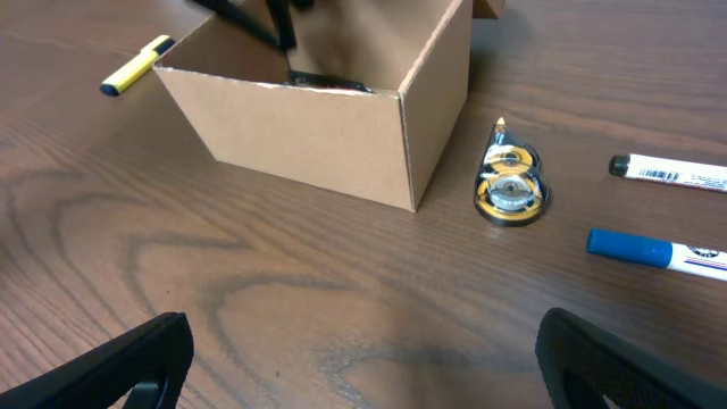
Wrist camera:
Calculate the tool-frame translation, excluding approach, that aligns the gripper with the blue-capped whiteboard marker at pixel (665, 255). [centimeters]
right by 17 and down by 4
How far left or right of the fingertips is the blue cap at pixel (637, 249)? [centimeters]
right by 15
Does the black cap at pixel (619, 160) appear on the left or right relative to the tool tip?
right
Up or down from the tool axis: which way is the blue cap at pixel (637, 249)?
down
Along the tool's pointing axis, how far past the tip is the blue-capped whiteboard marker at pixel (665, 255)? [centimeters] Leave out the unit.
10
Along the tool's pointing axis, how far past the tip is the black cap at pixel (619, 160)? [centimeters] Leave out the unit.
16
